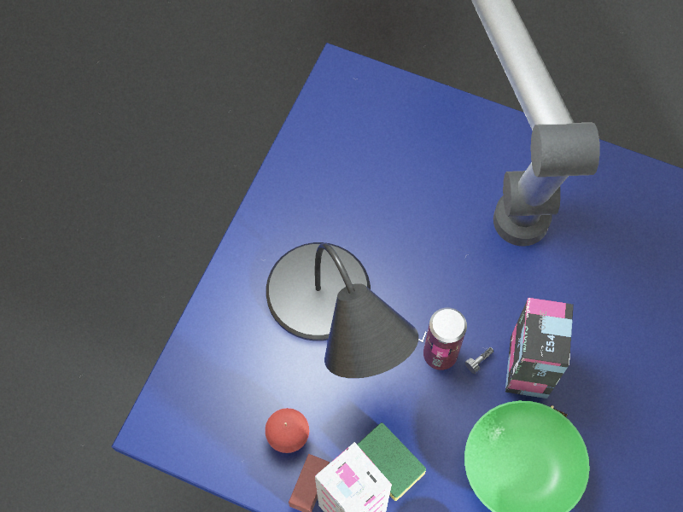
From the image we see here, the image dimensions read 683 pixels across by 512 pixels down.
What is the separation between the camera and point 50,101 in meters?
2.434

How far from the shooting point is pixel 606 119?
240.5 cm

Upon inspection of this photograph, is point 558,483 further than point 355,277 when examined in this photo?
No

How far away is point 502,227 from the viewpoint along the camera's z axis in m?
1.567

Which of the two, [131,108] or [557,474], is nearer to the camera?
[557,474]

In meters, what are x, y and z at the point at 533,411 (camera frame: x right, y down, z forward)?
(0.281, 0.228, 1.446)

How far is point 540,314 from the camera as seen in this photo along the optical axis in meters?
1.365

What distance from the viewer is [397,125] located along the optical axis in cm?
168.3

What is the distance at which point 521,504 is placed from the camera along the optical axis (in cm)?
141.2

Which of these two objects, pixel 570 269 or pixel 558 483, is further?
pixel 570 269

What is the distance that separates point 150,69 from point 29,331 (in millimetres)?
728

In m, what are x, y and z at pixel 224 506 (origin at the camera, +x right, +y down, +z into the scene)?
(-0.241, 0.515, 2.027)

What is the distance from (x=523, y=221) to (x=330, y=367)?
43.9 cm

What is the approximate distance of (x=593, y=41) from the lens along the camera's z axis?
98.45 inches

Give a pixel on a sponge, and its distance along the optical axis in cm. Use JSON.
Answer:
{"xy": [392, 460], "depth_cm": 142.0}

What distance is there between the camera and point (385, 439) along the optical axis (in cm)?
143.2

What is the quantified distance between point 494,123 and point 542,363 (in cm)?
50.4

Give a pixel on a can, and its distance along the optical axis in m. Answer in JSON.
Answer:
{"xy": [444, 338], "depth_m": 1.384}

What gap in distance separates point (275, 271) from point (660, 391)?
2.021 ft
